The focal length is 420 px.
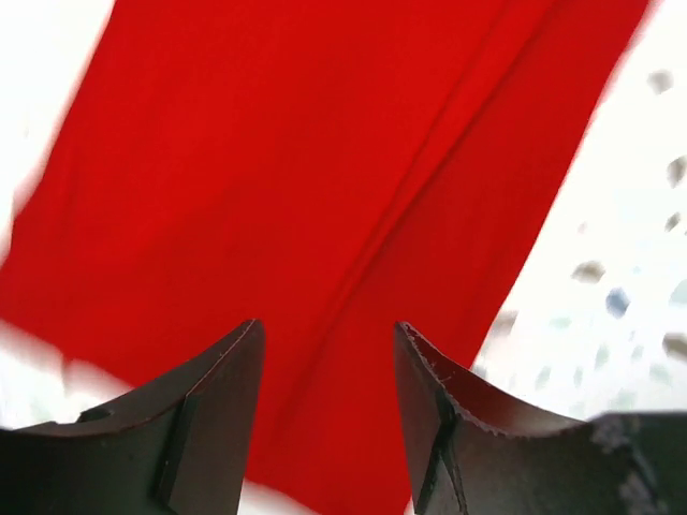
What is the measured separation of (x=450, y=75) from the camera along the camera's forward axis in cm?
26.8

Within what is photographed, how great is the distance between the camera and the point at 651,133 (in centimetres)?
25.9

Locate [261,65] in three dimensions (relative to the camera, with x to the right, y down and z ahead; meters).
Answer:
(-0.060, -0.130, 0.278)

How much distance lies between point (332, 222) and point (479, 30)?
155mm

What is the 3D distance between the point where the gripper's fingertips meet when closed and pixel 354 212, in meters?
0.139

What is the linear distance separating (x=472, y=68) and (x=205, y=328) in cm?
24.7

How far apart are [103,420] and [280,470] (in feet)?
0.799

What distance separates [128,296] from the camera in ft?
0.951

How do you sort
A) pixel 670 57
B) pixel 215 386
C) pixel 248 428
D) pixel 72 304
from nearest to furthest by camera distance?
pixel 215 386
pixel 248 428
pixel 670 57
pixel 72 304

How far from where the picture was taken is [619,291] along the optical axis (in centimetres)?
26.0

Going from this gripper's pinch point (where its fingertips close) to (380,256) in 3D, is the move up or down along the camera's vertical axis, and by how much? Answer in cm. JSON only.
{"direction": "up", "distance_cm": 2.7}

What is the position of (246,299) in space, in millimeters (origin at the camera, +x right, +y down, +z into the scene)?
(-70, 26, 282)

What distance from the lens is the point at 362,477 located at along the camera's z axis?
0.276 meters

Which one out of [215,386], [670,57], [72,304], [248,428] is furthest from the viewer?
[72,304]

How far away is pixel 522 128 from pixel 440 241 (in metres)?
0.090

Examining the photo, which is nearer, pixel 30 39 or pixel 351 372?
pixel 351 372

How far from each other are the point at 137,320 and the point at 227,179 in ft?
0.382

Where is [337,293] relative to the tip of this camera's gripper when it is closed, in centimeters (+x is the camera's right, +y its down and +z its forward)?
(0.0, -0.3, 12.8)

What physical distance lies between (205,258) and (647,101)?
0.302 m

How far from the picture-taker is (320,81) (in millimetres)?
276

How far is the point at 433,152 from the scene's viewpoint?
27.1 cm

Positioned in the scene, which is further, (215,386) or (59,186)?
(59,186)

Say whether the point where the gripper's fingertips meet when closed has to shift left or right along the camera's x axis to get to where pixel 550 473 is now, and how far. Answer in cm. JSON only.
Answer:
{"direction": "right", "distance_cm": 2.9}

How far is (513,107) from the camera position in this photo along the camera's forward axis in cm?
26.8

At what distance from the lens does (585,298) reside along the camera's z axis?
0.262m

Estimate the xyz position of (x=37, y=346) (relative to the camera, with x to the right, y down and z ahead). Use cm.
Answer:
(-22.7, 6.2, 29.9)
